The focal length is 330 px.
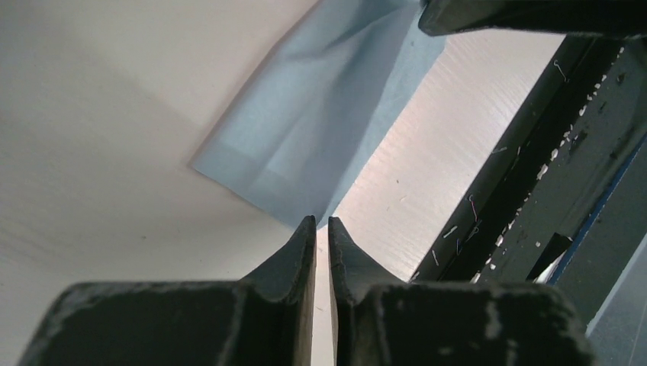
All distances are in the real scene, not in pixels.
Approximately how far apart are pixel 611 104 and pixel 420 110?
0.483 ft

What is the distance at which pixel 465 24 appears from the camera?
0.13 meters

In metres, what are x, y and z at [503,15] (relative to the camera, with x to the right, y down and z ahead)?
(0.066, -0.064, 0.122)

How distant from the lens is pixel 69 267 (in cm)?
13.8

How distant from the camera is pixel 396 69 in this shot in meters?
0.17

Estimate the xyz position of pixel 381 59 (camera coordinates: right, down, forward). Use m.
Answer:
(0.028, -0.064, 0.165)

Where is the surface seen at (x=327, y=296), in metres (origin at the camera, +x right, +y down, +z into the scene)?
(0.001, 0.060, 0.179)

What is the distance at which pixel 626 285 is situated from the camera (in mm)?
254

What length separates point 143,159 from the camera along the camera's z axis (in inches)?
5.50

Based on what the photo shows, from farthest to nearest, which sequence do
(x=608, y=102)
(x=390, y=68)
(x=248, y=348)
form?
(x=608, y=102) → (x=390, y=68) → (x=248, y=348)

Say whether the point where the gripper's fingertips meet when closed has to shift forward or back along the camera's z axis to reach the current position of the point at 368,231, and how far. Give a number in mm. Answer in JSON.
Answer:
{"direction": "forward", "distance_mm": 31}

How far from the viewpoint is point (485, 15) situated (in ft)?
0.41

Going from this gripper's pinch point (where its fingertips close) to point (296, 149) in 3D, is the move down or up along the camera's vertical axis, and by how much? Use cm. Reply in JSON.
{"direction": "up", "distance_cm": 3.5}

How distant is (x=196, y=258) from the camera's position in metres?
0.15

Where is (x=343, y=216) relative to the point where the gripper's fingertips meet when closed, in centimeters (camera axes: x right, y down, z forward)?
(1.1, -0.1, 2.4)

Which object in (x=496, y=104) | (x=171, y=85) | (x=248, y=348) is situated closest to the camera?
(x=248, y=348)

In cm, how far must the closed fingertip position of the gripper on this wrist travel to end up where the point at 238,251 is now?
4.4

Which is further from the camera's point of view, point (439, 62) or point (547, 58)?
point (547, 58)

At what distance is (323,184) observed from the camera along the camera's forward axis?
0.17 m

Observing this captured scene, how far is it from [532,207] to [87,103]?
248mm

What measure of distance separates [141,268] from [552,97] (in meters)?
0.27

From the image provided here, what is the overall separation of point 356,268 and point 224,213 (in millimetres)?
88

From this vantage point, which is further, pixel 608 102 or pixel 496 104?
pixel 608 102

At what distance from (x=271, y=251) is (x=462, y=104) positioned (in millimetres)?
132

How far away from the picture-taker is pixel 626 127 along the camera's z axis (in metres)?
0.23

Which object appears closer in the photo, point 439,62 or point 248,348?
point 248,348

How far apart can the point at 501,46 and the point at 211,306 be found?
8.32 inches
